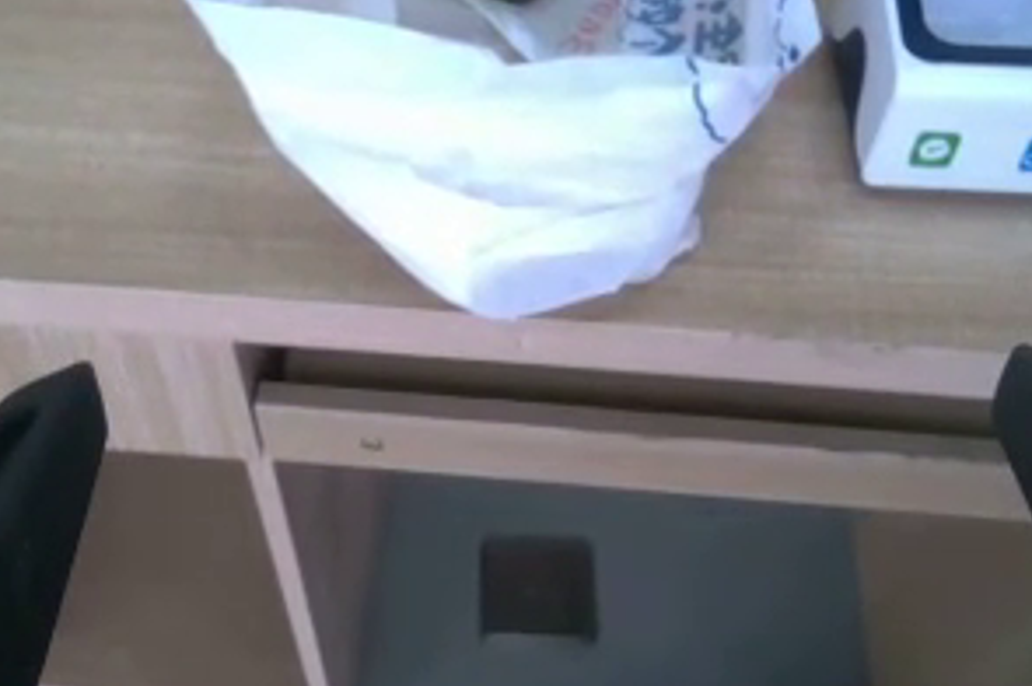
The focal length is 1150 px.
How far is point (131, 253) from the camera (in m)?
0.466
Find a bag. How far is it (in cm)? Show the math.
Pixel: (512, 131)
Edge pixels: (222, 56), (806, 56)
Apparent size = 806 - 222 = 584 px
True size: about 21.9 cm
Distance = focal length * true size / apparent size = 1150 * 21.9 / 584 = 43.1 cm
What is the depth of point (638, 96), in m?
0.415
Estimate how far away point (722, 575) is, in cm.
118.6
